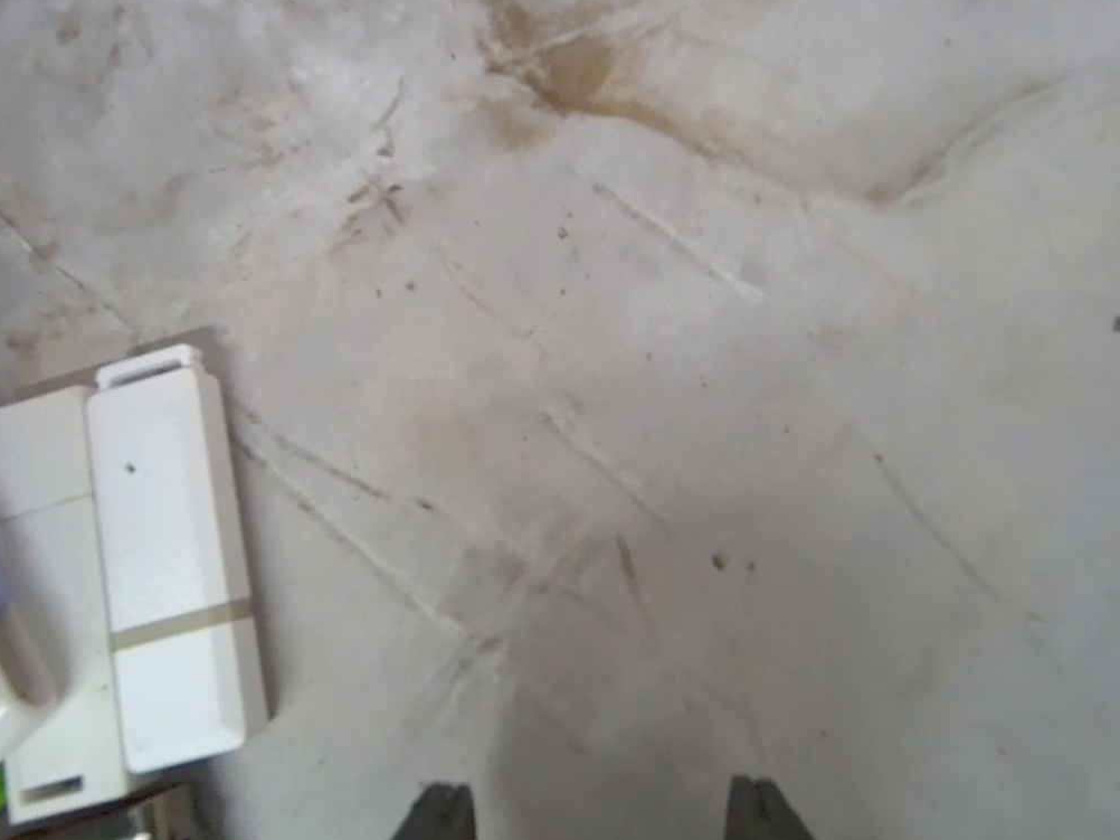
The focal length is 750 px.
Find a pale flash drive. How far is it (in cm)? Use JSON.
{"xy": [153, 413], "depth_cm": 11.2}
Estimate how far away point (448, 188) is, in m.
0.120
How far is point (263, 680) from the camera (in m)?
0.112
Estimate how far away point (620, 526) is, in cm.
11.0
